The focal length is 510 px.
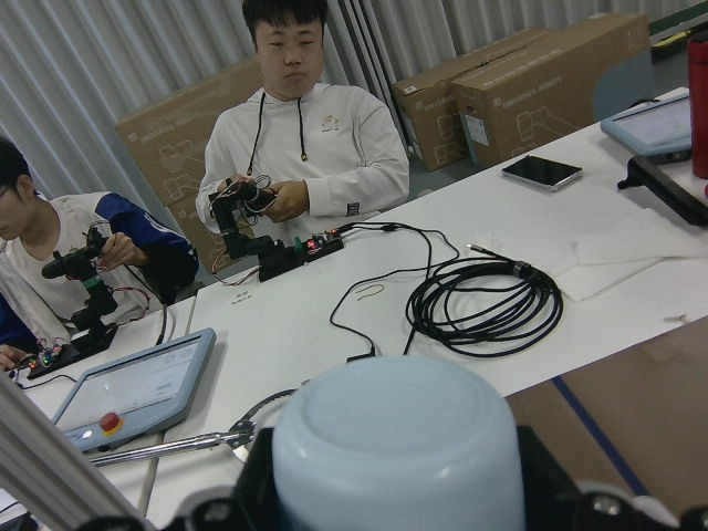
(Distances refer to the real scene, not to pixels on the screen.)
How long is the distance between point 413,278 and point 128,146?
223.1 centimetres

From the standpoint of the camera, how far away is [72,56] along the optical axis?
280.3 cm

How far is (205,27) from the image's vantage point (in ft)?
9.411

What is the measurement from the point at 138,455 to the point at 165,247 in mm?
801

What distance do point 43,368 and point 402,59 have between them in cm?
266.6

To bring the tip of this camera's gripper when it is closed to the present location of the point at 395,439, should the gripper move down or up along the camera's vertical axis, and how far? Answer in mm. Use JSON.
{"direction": "up", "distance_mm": 21}

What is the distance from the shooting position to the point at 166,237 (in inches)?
57.55

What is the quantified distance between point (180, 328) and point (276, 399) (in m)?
0.394

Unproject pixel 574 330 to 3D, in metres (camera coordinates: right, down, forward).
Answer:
(0.288, 0.085, 0.678)

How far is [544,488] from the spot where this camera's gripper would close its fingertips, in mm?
51

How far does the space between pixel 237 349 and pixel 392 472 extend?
2.844 feet

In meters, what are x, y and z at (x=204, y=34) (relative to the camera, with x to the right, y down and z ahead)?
(-0.854, -1.295, 2.883)

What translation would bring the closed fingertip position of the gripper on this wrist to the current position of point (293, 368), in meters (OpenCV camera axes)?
(-0.112, 0.108, 0.664)

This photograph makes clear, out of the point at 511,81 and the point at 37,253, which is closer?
the point at 37,253

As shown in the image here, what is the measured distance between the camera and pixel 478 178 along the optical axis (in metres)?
1.132

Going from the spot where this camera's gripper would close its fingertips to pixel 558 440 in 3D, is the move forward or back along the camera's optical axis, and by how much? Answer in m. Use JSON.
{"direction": "forward", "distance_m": 0.315}

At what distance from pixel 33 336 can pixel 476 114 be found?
215.2 centimetres

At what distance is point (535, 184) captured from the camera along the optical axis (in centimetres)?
100.6

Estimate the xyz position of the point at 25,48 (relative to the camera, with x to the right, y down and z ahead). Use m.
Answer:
(-1.777, -1.171, 2.747)

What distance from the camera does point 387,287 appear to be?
3.019 feet

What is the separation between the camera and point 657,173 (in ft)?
2.717

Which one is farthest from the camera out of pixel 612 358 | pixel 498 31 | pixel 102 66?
pixel 498 31

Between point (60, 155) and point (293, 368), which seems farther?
point (60, 155)

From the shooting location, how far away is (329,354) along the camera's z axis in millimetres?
824

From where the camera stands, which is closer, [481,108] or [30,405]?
[30,405]

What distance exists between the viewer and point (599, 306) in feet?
2.280

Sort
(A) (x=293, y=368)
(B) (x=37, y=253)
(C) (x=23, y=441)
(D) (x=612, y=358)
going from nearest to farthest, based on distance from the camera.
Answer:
(C) (x=23, y=441), (D) (x=612, y=358), (A) (x=293, y=368), (B) (x=37, y=253)
